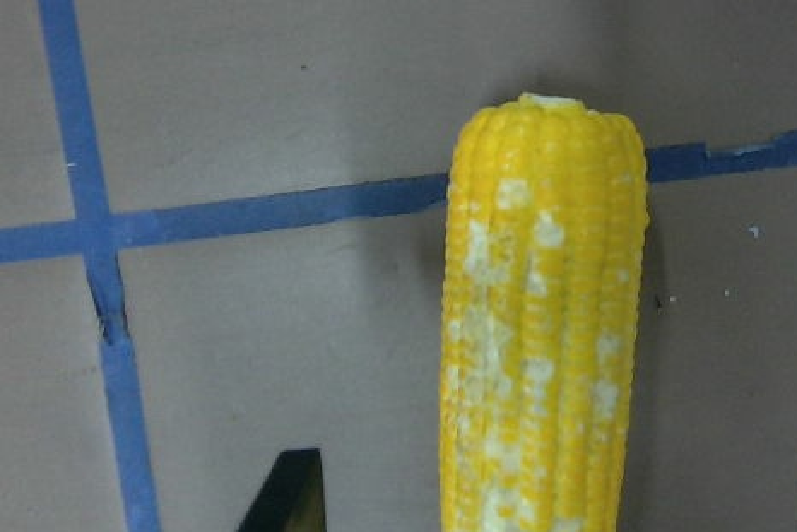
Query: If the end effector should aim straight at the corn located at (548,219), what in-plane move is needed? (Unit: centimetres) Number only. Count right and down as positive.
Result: (-0.1, -4.6)
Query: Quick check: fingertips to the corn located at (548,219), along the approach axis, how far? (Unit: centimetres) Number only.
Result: 2.3
